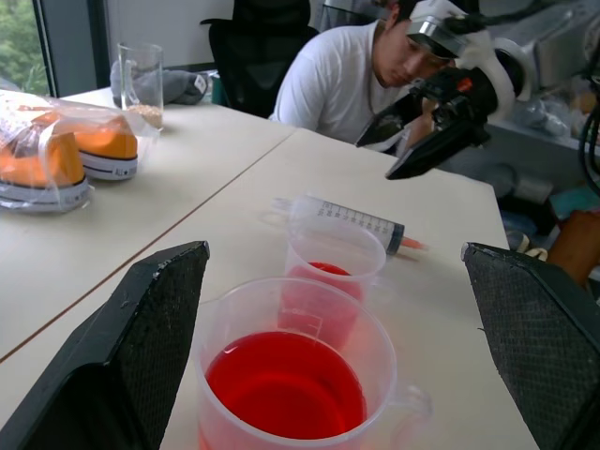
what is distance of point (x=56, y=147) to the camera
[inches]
roughly 14.1 inches
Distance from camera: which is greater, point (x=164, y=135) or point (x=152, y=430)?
point (x=164, y=135)
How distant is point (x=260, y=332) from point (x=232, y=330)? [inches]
roughly 0.8 inches
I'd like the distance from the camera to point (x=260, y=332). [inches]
roughly 8.6 inches
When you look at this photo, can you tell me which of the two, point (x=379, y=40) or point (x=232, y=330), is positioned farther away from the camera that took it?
point (x=379, y=40)
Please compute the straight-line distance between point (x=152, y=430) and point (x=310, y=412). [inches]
roughly 6.1 inches
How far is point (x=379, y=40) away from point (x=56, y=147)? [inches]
roughly 31.2 inches
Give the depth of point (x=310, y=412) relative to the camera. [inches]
roughly 8.0 inches
